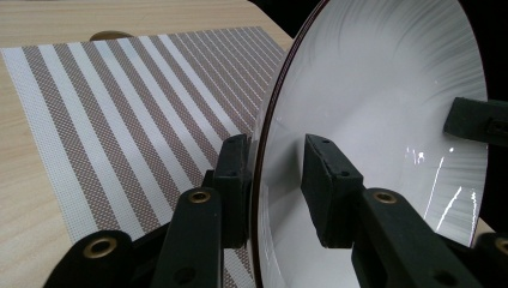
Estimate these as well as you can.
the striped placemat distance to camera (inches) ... 8.3
